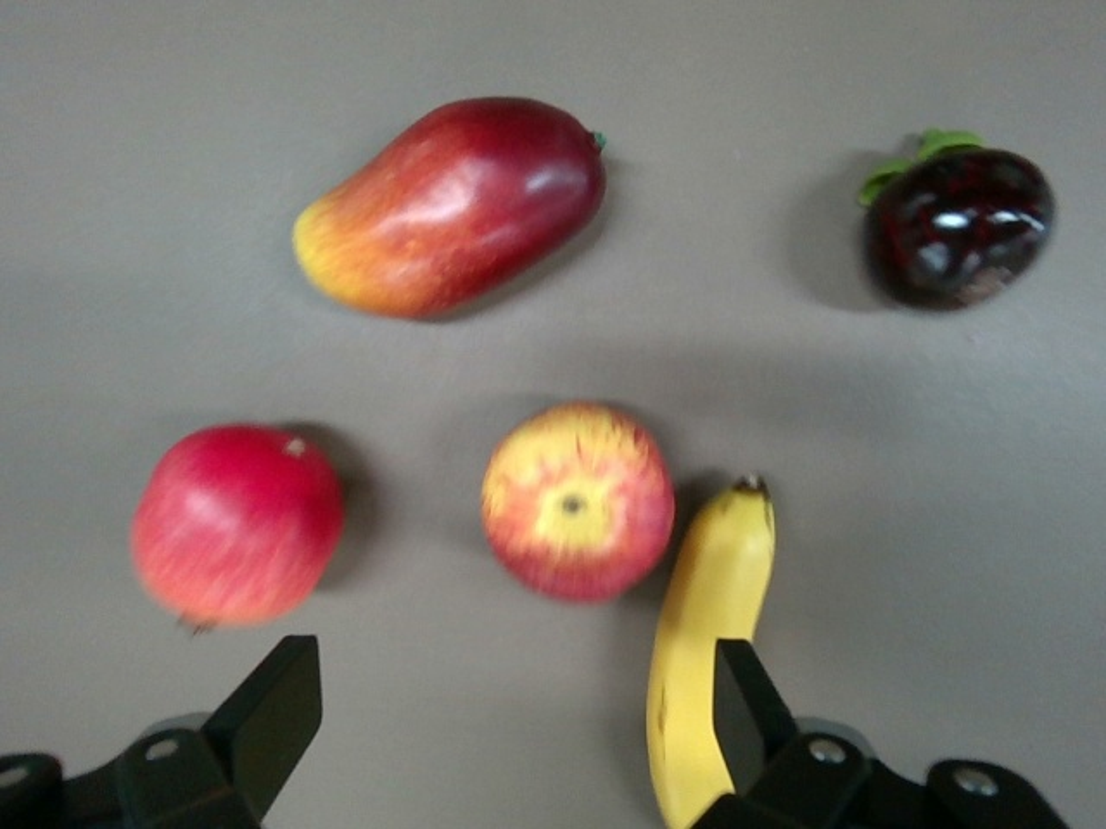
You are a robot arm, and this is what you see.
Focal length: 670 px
Which way would you flick the banana, left or right from the camera's view, to widen its gap to the plain red round fruit at (235, 527)?
Answer: right
As the camera sees it, on which side, right or left, is the banana free to be touched without a sideways swipe also catching the plain red round fruit at (235, 527)?
Answer: right
